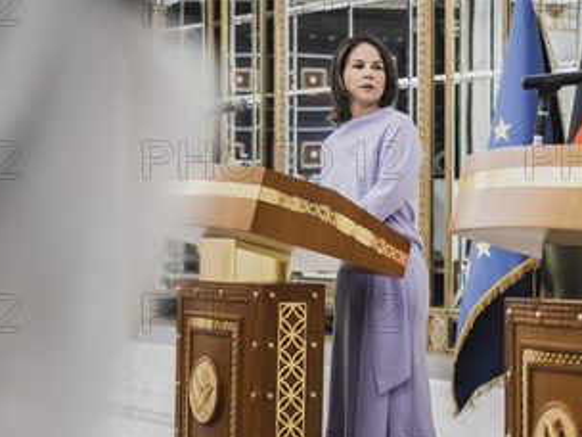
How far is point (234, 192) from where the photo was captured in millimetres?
4611

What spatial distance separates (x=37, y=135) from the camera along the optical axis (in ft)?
2.03

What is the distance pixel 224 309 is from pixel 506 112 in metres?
1.44

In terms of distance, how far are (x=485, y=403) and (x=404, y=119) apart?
6.00ft

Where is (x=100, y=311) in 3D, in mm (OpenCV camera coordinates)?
(-77, 38, 639)

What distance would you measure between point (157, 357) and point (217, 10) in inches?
83.1

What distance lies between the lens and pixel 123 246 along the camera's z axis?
25.4 inches

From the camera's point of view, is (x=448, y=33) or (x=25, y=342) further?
(x=448, y=33)

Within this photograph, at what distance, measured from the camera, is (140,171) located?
2.22 ft

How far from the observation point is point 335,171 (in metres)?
5.55

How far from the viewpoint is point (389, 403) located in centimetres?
540

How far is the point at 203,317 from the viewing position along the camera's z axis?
16.6 feet

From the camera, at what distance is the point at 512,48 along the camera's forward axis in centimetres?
593

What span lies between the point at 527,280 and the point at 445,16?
2063 millimetres

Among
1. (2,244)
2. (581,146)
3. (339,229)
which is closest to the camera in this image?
(2,244)

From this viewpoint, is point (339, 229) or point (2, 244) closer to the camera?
point (2, 244)

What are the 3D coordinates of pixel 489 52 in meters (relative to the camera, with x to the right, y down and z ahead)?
(0.90, -0.75, 7.08)

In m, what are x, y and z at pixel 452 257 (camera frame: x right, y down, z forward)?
(0.75, 0.18, 7.24)

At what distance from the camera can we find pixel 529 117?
5.65m

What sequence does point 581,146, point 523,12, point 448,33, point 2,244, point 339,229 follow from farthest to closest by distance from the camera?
point 448,33 > point 523,12 > point 339,229 > point 581,146 > point 2,244

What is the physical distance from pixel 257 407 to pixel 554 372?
1400 millimetres

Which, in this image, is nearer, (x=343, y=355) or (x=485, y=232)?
(x=485, y=232)

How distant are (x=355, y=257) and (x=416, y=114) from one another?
2.77 metres
